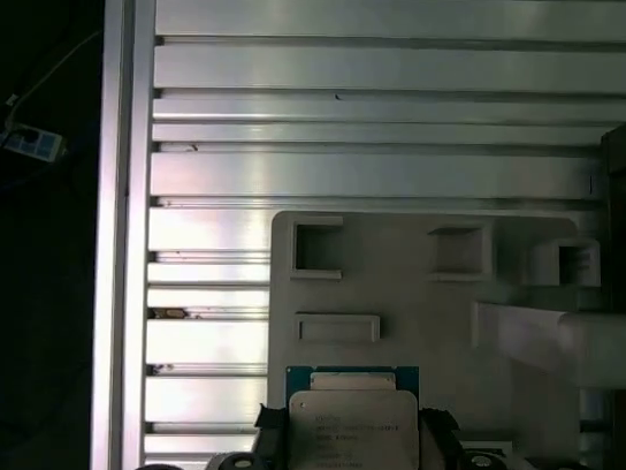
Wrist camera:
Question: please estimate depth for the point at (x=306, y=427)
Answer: 147 mm

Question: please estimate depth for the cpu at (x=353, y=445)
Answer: 146 mm

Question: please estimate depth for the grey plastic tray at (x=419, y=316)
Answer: 313 mm

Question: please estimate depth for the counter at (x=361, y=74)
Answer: 337 mm

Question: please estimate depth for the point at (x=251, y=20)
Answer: 342 mm

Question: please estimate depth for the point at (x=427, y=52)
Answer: 338 mm

